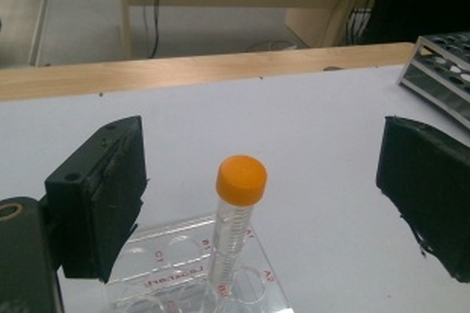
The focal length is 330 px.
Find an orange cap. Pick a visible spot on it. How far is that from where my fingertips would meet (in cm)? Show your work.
Where the fingertips would meet: pixel (257, 137), depth ≈ 11.2 cm
Orange cap: pixel (242, 177), depth ≈ 13.7 cm
Forward = object depth - fingertip depth = 13.7 - 11.2 = 2.5 cm
Right of the fingertips ≈ -0.4 cm
Down from the fingertips ≈ 1.7 cm
Distance = √(forward² + right² + down²) = √(2.5² + (-0.4)² + 1.7²) = 3.0 cm
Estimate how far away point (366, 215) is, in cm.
28.3
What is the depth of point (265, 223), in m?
0.264
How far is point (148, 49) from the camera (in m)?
1.760
